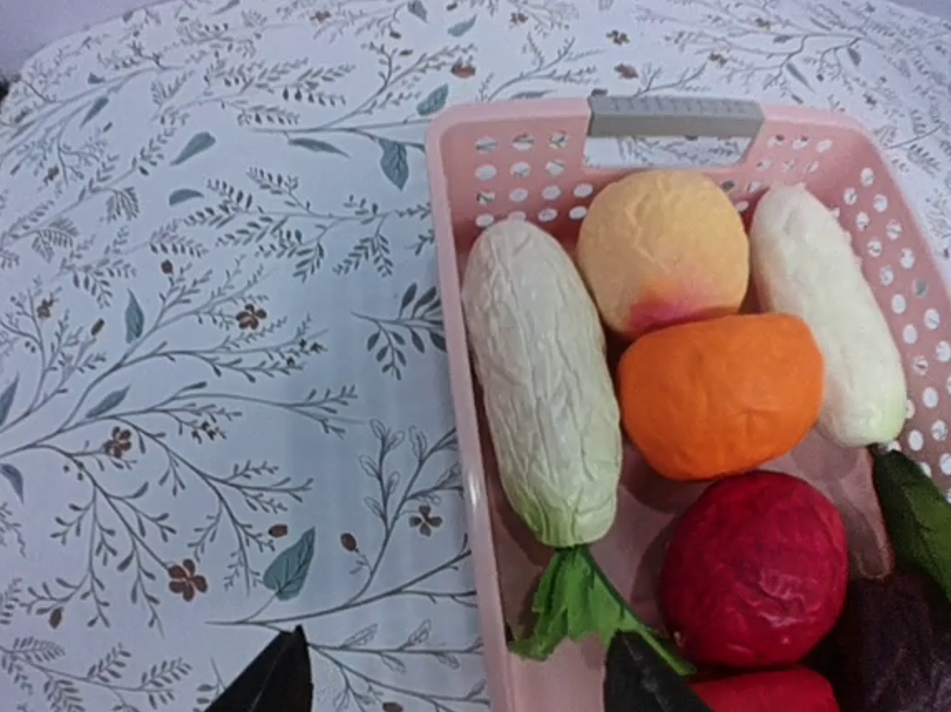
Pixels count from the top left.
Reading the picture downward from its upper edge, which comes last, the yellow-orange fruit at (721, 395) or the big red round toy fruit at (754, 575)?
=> the big red round toy fruit
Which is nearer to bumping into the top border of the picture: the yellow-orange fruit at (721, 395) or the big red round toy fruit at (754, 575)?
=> the yellow-orange fruit
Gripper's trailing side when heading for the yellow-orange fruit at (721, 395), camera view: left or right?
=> left
